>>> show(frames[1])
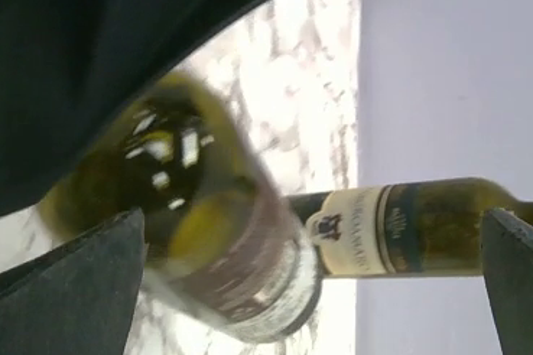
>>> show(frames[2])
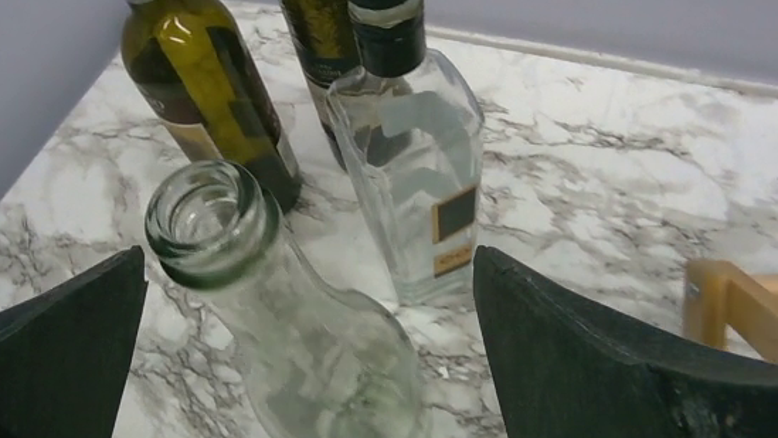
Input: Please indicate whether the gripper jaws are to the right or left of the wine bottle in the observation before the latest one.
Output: left
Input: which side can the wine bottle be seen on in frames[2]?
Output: left
